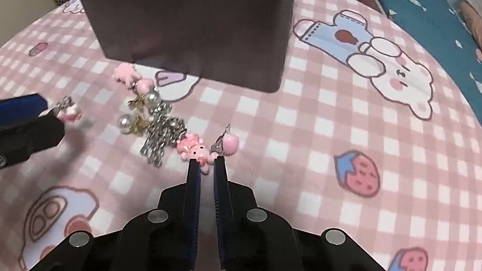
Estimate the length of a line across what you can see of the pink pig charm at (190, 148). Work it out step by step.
Physical span ≈ 2.2 cm
Opposite edges: (181, 139), (209, 166)
Span in the image = √((209 − 181)² + (166 − 139)²) = 39 px
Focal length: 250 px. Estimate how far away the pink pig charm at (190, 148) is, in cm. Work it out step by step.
Distance = focal length × physical span ÷ span in the image = 250 × 2.2 ÷ 39 = 14.1 cm
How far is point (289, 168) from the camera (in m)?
0.126
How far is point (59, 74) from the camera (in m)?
0.193
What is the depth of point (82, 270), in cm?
5.2
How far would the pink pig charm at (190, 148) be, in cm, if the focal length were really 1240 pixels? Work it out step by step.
Distance = focal length × physical span ÷ span in the image = 1240 × 2.2 ÷ 39 = 69.9 cm
